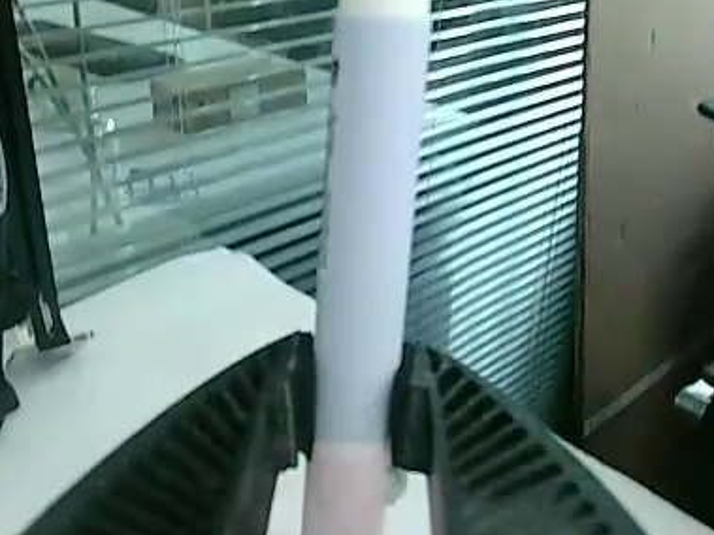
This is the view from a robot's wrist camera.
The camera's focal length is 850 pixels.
The range from the camera to point column 102, row 21 is 0.608m.
Out of point column 4, row 23 and point column 511, row 454, closest to the camera is point column 511, row 454.
The real-world distance between point column 102, row 21 and point column 541, row 106 is approximately 0.556m.
Of point column 59, row 63 and point column 159, row 453, the one farther from the camera is point column 59, row 63.
The depth at point column 517, row 51 is 0.931m.
